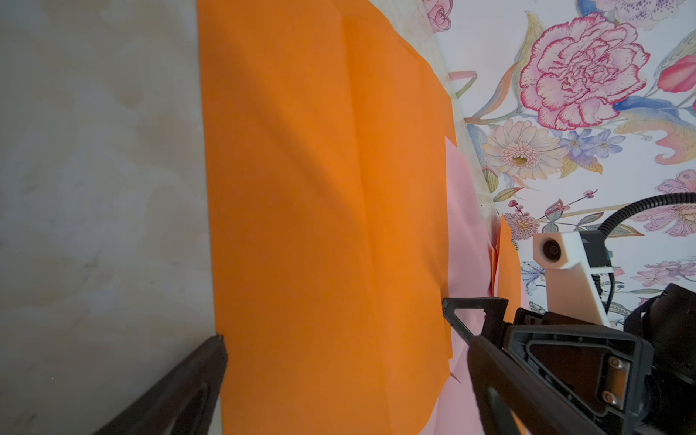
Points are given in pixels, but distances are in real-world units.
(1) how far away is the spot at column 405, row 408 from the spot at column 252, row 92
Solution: Between the spot at column 252, row 92 and the spot at column 405, row 408, the distance is 22.1 cm.
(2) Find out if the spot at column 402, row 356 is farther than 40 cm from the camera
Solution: No.
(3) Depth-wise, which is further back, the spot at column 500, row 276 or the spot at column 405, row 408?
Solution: Of the spot at column 500, row 276 and the spot at column 405, row 408, the camera is farther from the spot at column 500, row 276.
